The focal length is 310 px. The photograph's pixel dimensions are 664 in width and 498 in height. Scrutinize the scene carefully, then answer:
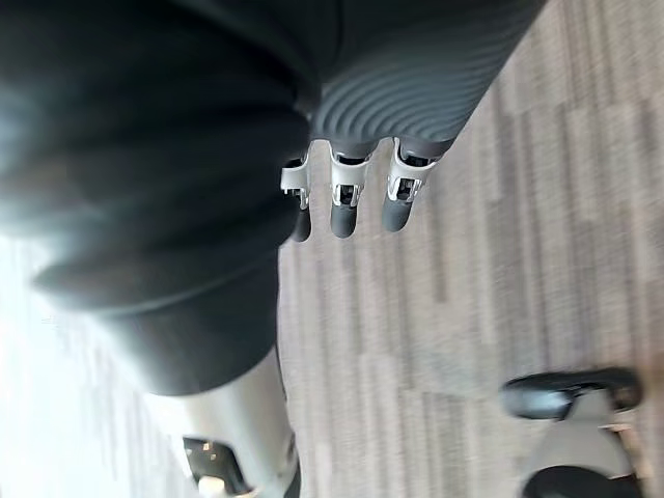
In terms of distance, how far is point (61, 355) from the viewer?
58.20 inches

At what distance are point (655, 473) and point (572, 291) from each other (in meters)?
0.288

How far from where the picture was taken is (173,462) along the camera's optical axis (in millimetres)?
1040

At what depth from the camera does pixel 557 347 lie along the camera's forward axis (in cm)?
51.2

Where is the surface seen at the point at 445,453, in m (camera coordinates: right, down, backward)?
(0.231, 0.362, -0.596)

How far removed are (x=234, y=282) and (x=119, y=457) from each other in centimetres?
159.7

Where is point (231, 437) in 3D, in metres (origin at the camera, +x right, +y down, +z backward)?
(-0.019, 0.036, -0.066)

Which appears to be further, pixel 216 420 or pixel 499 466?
pixel 499 466

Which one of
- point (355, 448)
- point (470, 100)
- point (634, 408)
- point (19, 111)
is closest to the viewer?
point (19, 111)

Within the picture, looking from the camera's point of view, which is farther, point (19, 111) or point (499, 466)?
point (499, 466)

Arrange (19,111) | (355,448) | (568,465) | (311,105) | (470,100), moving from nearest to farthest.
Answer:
(19,111), (311,105), (470,100), (568,465), (355,448)

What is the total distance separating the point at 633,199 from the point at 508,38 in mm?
578

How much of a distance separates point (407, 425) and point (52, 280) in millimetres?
697

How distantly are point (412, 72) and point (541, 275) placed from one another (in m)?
0.568

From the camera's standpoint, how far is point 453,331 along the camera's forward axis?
1.920 feet

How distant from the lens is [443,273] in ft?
1.940

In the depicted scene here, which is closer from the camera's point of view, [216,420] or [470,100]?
[216,420]

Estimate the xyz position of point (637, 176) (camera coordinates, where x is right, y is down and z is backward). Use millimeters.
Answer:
(468, -129, -461)

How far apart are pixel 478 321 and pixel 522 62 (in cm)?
44.7

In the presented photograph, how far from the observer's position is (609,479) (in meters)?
0.278

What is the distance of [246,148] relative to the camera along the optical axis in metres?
0.053

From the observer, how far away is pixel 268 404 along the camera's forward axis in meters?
0.071

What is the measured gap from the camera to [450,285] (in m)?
0.586
